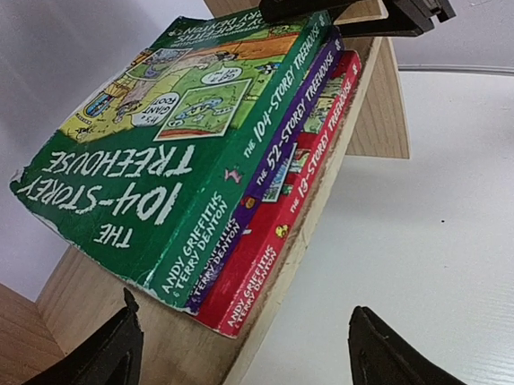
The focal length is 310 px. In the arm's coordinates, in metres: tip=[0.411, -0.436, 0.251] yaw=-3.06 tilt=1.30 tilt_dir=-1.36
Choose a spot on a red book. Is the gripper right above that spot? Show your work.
Red book: pixel (225, 308)
Spot straight below the gripper: (352, 383)
Gap right in the image ≈ -0.016 m
Gap up in the image ≈ 0.013 m
Image right, in the arm's axes = (cos(yaw), sin(yaw)) = (cos(-3.06), sin(-3.06)) = (-0.997, -0.082)
Image up, in the arm's axes = (-sin(yaw), cos(yaw)) = (0.082, -0.997)
Move = gap right × image right + gap up × image up = -0.016 × (-0.997, -0.082) + 0.013 × (0.082, -0.997) = (0.017, -0.012) m
New position = tip + move = (0.411, -0.436) + (0.017, -0.012) = (0.428, -0.448) m
Distance to move = √(0.017² + (-0.012)²) = 0.021 m
Lined up (within 0.02 m)? 0.021 ≥ 0.02, so no
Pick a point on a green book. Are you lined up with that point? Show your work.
Green book: pixel (142, 177)
Spot straight below the gripper: (352, 383)
Gap right in the image ≈ -0.030 m
Gap up in the image ≈ 0.051 m
Image right, in the arm's axes = (cos(yaw), sin(yaw)) = (cos(-3.06), sin(-3.06)) = (-0.997, -0.082)
Image up, in the arm's axes = (-sin(yaw), cos(yaw)) = (0.082, -0.997)
Move = gap right × image right + gap up × image up = -0.030 × (-0.997, -0.082) + 0.051 × (0.082, -0.997) = (0.034, -0.048) m
New position = tip + move = (0.411, -0.436) + (0.034, -0.048) = (0.445, -0.484) m
Distance to move = √(0.034² + (-0.048)²) = 0.059 m
Lined up (within 0.02 m)? 0.059 ≥ 0.02, so no
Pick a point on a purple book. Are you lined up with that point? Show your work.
Purple book: pixel (279, 150)
Spot straight below the gripper: (352, 383)
Gap right in the image ≈ 0.017 m (measured parallel to the ground, though from here the point appears left of the landing spot)
Gap up in the image ≈ 0.079 m
Image right, in the arm's axes = (cos(yaw), sin(yaw)) = (cos(-3.06), sin(-3.06)) = (-0.997, -0.082)
Image up, in the arm's axes = (-sin(yaw), cos(yaw)) = (0.082, -0.997)
Move = gap right × image right + gap up × image up = 0.017 × (-0.997, -0.082) + 0.079 × (0.082, -0.997) = (-0.010, -0.080) m
New position = tip + move = (0.411, -0.436) + (-0.010, -0.080) = (0.401, -0.516) m
Distance to move = √((-0.010)² + (-0.080)²) = 0.081 m
Lined up (within 0.02 m)? 0.081 ≥ 0.02, so no
